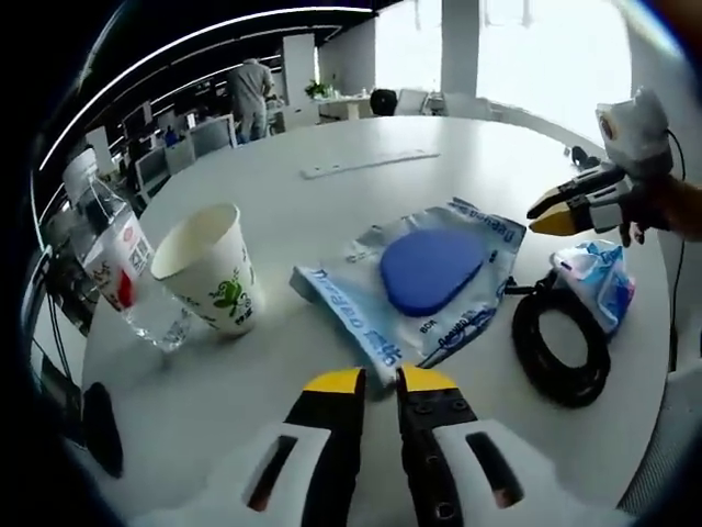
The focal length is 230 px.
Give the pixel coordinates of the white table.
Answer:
(329, 198)

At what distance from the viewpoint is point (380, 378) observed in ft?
0.412

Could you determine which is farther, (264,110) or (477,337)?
(264,110)

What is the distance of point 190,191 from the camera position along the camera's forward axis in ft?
1.309

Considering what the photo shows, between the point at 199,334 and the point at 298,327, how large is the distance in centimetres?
9.6

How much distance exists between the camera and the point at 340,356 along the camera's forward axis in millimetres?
147

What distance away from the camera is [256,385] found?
128 millimetres

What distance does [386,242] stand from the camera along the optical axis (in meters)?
0.213

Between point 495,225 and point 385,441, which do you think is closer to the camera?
point 385,441

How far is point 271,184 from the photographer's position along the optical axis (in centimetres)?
35.2

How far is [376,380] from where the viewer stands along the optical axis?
5.32 inches

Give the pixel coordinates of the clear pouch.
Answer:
(411, 280)

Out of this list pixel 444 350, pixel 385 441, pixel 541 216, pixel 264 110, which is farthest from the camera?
pixel 264 110

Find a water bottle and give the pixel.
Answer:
(115, 264)

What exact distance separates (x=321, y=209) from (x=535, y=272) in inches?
10.24

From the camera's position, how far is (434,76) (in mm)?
2245

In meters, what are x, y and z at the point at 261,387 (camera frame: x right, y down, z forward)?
(-0.075, 0.078, 0.128)

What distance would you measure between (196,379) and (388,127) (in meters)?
0.800

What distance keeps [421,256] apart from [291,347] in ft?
0.425

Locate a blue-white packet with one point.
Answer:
[598, 280]

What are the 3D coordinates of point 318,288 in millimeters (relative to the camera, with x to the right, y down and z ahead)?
(-38, 12, 159)
